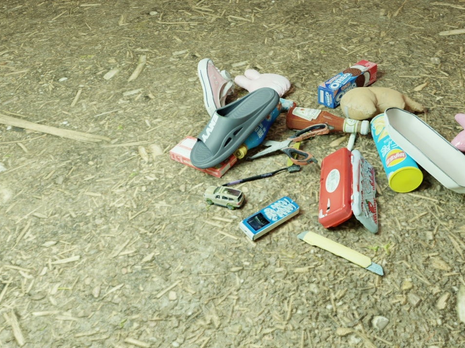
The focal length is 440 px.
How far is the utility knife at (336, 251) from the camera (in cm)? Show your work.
Edges: (300, 233), (382, 269)
Actual span across the line of sight ≈ 17.1 cm
Span in the image = √((382 - 300)² + (269 - 233)²) = 90 px
Distance = focal length × actual span / span in the image = 440 × 17.1 / 90 = 83.6 cm
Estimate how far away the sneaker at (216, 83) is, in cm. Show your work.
Edges: (201, 60), (212, 115)
Actual span across the line of sight ≈ 15.9 cm
Span in the image = √((212 - 201)² + (115 - 60)²) = 56 px
Distance = focal length × actual span / span in the image = 440 × 15.9 / 56 = 124.9 cm
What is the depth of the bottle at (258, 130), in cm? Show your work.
Edges: (281, 109), (237, 158)
Actual span across the line of sight ≈ 16.3 cm
Span in the image = √((281 - 237)² + (158 - 109)²) = 66 px
Distance = focal length × actual span / span in the image = 440 × 16.3 / 66 = 108.7 cm
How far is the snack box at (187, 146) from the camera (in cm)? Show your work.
Edges: (174, 145), (229, 168)
Actual span across the line of sight ≈ 14.3 cm
Span in the image = √((229 - 174)² + (168 - 145)²) = 60 px
Distance = focal length × actual span / span in the image = 440 × 14.3 / 60 = 104.9 cm
